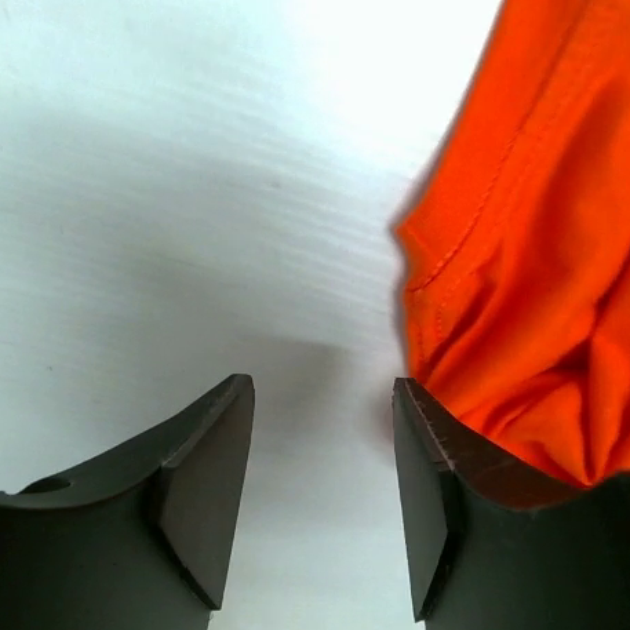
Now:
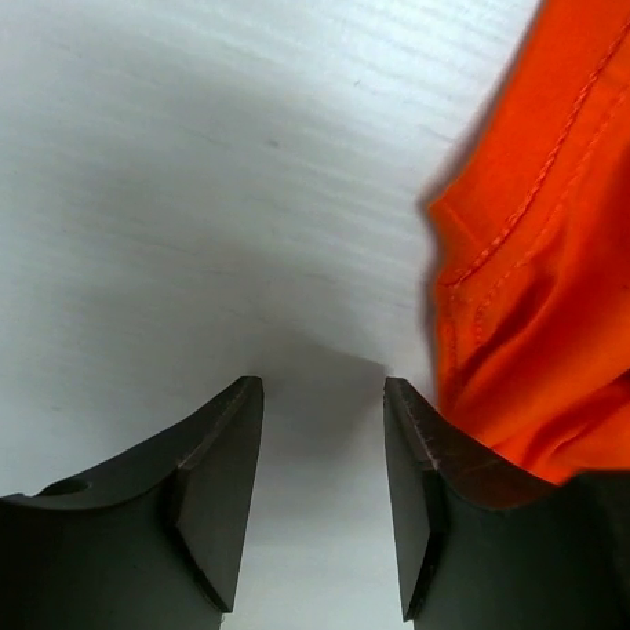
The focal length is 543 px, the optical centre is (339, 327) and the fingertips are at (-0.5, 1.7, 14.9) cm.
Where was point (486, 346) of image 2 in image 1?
[446, 341]
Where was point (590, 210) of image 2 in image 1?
[520, 231]
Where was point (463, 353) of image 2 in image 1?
[428, 347]
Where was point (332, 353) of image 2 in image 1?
[318, 352]
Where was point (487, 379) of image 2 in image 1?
[447, 369]
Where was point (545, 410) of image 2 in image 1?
[495, 392]
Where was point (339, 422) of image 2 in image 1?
[326, 414]
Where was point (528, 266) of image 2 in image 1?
[474, 275]
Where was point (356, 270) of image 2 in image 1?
[340, 283]
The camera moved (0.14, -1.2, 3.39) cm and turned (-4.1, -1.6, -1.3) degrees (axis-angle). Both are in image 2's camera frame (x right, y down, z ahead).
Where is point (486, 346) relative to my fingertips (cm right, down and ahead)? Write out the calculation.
Match in image 1: (446, 341)
Lens distortion: small
Without the rotation = (446, 341) rotated by (4.1, 1.6, 1.3) degrees = (462, 305)
Disparity in y = 305 - 346 = -41 px
Pixels from centre = 305 - 327 = -22 px
Depth = (focal length * move down - pixels from centre * move ahead) / disparity = (543 * (-1.2) - (-22) * 3.39) / (-41) = (-651.6 - (-74.58)) / (-41) = -577.02 / (-41) = 14.1 cm
Right of the camera = (x - centre x) * depth / focal length = (486 - 339) * 14.1 / 543 = 3.8 cm
Down from the camera = (y - centre y) * depth / focal length = (346 - 327) * 14.1 / 543 = 0.5 cm
From the fingertips = (right, down, depth) - fingertips = (3.8, 0.5, 14.1) - (-0.5, 1.7, 14.9) = (4.3, -1.2, -0.8) cm
Between the fingers? maybe
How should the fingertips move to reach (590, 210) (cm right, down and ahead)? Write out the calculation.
Match in image 1: (520, 231)
Lens distortion: small
Without the rotation = (520, 231) rotated by (4.1, 1.6, 1.3) degrees = (543, 194)
Disparity in x = 543 - 590 = -47 px
Pixels from centre = 543 - 339 = 204 px
Depth = (focal length * move right - pixels from centre * move ahead) / disparity = (543 * 0.14 - 204 * 3.39) / (-47) = (76.02 - 691.56) / (-47) = -615.54 / (-47) = 13.1 cm
Right of the camera = (x - centre x) * depth / focal length = (590 - 339) * 13.1 / 543 = 6.1 cm
Down from the camera = (y - centre y) * depth / focal length = (210 - 327) * 13.1 / 543 = -2.8 cm
From the fingertips = (right, down, depth) - fingertips = (6.1, -2.8, 13.1) - (-0.5, 1.7, 14.9) = (6.6, -4.5, -1.8) cm
Between the fingers? no
